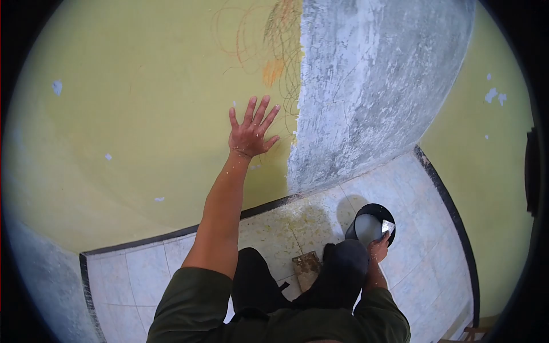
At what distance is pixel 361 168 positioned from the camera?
990 mm

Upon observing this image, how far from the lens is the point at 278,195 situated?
0.872 meters

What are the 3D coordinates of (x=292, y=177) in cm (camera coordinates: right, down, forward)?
(9.3, 2.5, 76.6)

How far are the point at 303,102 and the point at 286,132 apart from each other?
0.369 ft

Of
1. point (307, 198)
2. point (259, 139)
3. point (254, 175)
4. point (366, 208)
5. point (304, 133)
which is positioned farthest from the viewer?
point (307, 198)

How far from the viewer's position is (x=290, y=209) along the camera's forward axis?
38.76 inches

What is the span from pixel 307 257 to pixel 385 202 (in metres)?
0.622

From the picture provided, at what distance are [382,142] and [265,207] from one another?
741mm

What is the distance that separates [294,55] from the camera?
31.1cm

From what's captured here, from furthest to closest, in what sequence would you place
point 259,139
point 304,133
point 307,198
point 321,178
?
point 307,198
point 321,178
point 304,133
point 259,139

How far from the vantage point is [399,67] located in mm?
393

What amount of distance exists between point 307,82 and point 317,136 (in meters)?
0.233

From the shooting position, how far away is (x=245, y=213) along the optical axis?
3.130 feet

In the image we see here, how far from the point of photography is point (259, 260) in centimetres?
66.1

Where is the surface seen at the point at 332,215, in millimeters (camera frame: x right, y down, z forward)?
(355, 248, 951)

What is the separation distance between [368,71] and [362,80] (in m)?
0.037

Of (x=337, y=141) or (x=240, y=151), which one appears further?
(x=337, y=141)

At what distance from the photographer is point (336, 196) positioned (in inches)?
39.42

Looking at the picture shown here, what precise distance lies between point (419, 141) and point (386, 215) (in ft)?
2.856

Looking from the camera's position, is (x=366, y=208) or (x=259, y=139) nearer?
(x=259, y=139)

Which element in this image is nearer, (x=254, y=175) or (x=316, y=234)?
(x=254, y=175)

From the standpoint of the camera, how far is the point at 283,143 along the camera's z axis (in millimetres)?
555

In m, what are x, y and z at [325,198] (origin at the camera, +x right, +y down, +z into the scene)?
(0.326, 0.159, 0.999)
